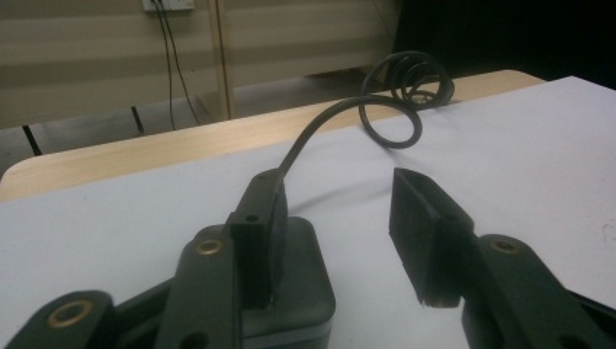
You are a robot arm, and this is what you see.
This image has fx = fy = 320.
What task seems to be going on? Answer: A robot gripper seems to be reaching for a dark object with a coiled cable on a table.
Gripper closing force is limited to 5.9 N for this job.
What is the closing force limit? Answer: 5.9 N
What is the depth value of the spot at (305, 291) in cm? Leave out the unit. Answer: 13.3
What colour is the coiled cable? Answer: Black or dark grey
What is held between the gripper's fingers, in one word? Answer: Nothing
